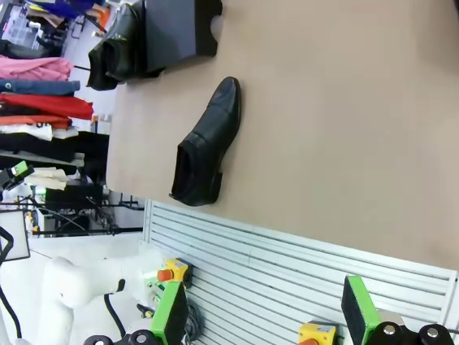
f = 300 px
would the shoe at (197, 181) be more than 38 millimetres across
(Y/N) Y
What is the longest measurement of the shoe at (197, 181)? Judging from the image, the shoe at (197, 181) is about 272 millimetres long.
